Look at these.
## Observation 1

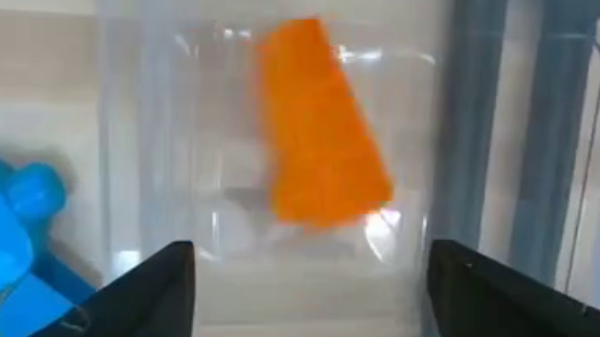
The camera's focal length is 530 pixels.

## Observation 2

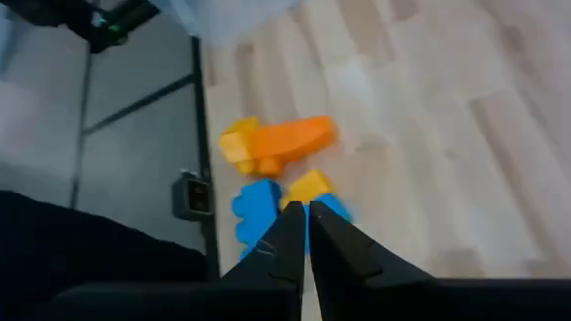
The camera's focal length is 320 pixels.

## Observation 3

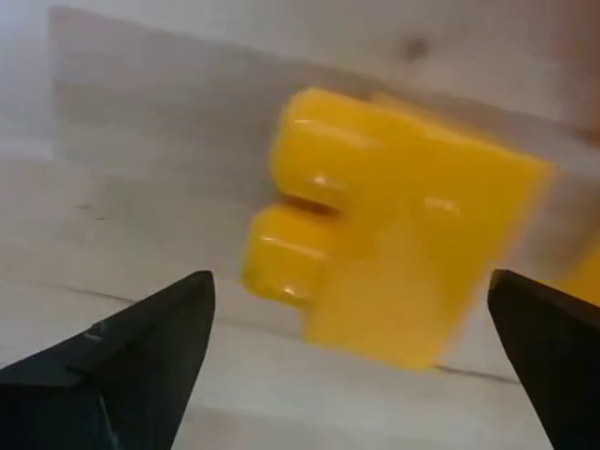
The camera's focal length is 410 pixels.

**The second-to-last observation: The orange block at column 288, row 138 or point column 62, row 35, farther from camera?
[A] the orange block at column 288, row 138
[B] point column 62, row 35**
B

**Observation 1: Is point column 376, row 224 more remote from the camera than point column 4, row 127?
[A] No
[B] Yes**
B

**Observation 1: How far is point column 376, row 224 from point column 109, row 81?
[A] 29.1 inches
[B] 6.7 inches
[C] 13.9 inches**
B

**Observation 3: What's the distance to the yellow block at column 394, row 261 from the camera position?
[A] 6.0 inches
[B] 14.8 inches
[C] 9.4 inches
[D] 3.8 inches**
D

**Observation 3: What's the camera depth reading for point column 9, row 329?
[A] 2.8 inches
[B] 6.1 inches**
B

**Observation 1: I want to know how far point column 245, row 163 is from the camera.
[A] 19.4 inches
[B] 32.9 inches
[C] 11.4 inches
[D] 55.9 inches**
C

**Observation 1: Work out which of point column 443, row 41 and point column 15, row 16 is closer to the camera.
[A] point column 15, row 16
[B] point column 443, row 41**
A

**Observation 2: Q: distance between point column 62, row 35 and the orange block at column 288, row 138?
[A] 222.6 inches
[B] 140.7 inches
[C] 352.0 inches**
B

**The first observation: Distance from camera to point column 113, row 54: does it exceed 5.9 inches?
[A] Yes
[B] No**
A

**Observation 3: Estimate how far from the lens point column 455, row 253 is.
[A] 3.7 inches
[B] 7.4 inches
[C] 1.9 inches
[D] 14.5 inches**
A

